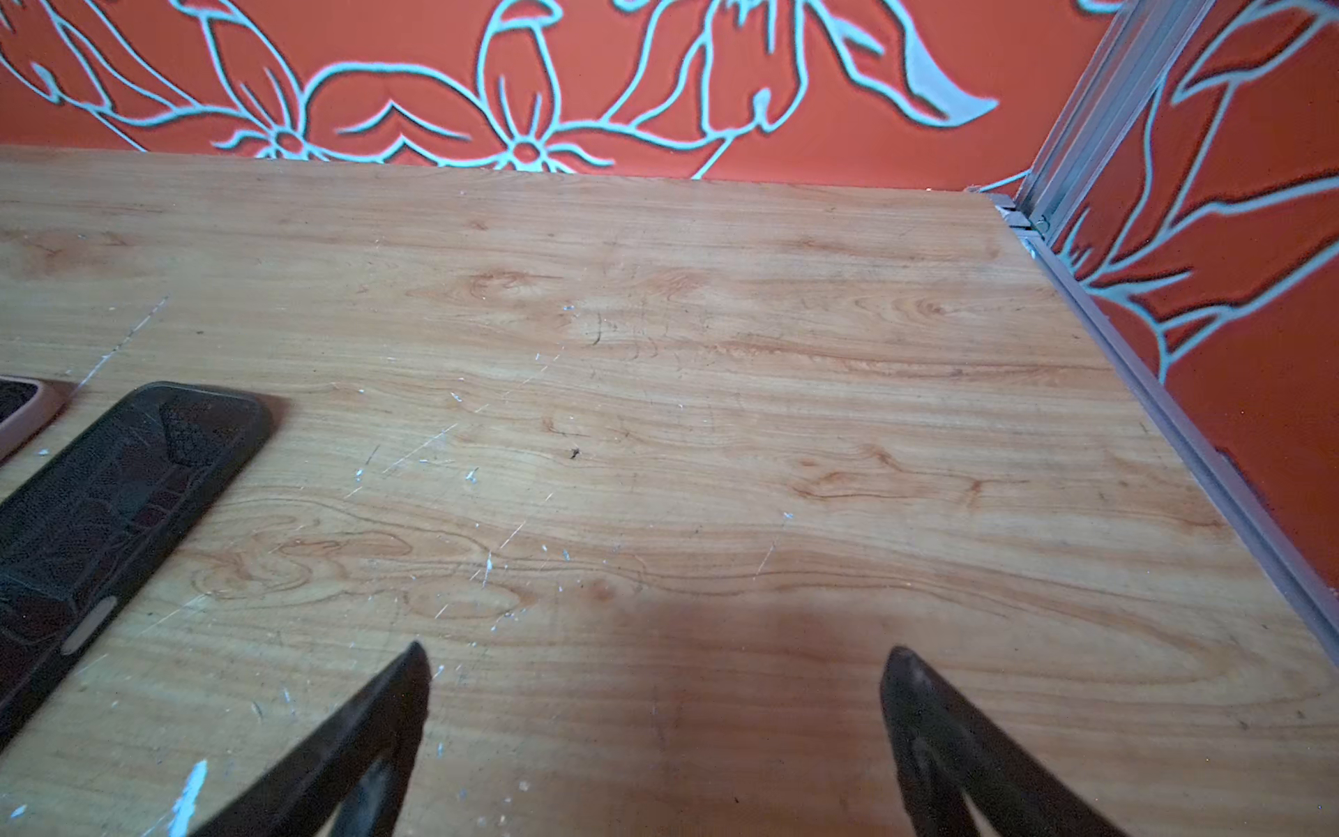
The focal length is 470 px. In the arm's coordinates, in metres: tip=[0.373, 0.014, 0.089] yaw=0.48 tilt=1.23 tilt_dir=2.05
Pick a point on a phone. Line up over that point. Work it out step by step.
Phone: at (100, 515)
Where the gripper would land: (653, 749)
Offset right in the image ≈ -0.226 m
Offset up in the image ≈ 0.075 m
Image right, in the arm's axes = (cos(yaw), sin(yaw)) = (cos(0.48), sin(0.48)) = (0.887, 0.462)
Image up, in the arm's axes = (-sin(yaw), cos(yaw)) = (-0.462, 0.887)
Move = offset right * image right + offset up * image up = -0.226 * (0.887, 0.462) + 0.075 * (-0.462, 0.887) = (-0.235, -0.038) m
New position = tip + move = (0.373, 0.014) + (-0.235, -0.038) = (0.138, -0.024) m
Distance to move = sqrt((-0.235)^2 + (-0.038)^2) = 0.238 m
Already lined up (within 0.02 m)? 0.238 >= 0.02, so no
